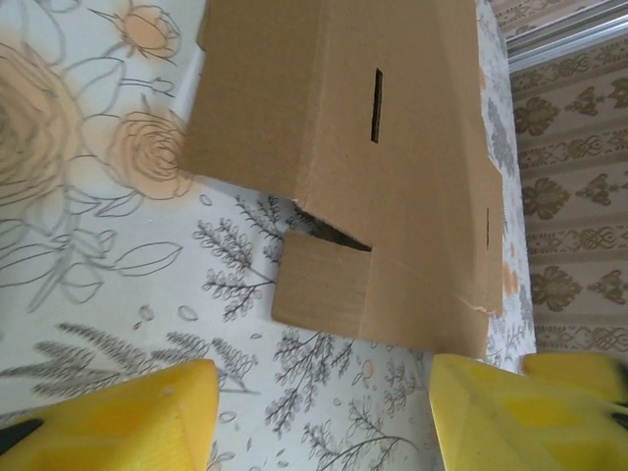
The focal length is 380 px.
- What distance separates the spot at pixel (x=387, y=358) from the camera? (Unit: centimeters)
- 20.7 cm
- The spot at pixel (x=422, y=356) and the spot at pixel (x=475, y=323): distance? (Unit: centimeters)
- 6.5 cm
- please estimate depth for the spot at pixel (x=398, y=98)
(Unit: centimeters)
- 20.3 cm
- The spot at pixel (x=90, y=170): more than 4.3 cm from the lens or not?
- yes
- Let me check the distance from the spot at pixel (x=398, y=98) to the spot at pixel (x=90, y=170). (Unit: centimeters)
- 15.6 cm
